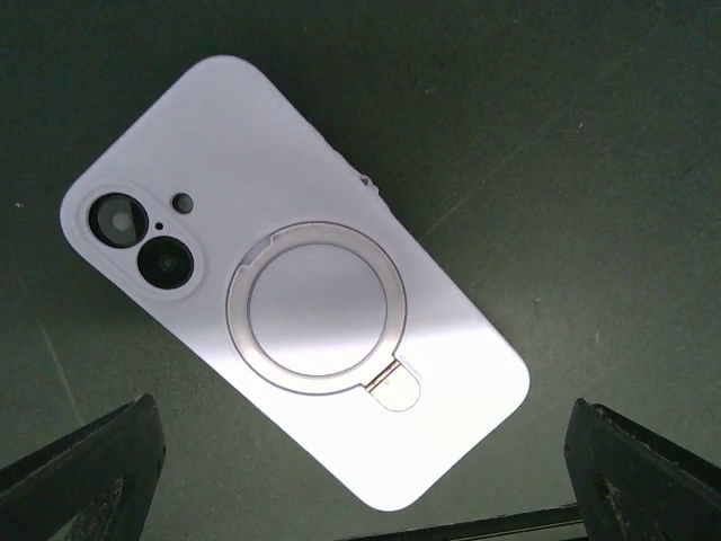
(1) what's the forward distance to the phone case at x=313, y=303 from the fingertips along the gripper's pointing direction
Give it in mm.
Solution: The fingertips would draw level with the phone case at x=313, y=303 after a forward move of 51 mm.
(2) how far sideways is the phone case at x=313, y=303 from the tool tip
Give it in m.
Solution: The TCP must translate sideways to align with the phone case at x=313, y=303, by 0.017 m to the left.
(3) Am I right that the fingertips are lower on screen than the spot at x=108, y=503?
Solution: No.
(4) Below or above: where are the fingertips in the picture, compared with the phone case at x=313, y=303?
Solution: The fingertips appear below the phone case at x=313, y=303 in the picture.
